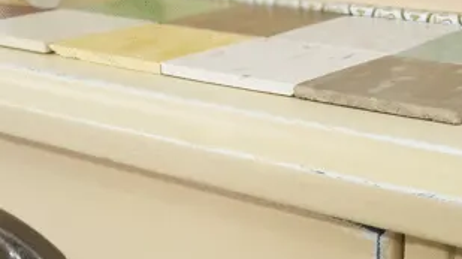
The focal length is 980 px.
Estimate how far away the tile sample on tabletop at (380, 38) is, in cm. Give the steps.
Opposite edges: (282, 35), (457, 26)
Real size: about 7.5 cm
Size in pixels = sqrt((457 - 282)^2 + (35 - 26)^2) = 175 px
Depth = focal length * real size / size in pixels = 980 * 7.5 / 175 = 42.0 cm
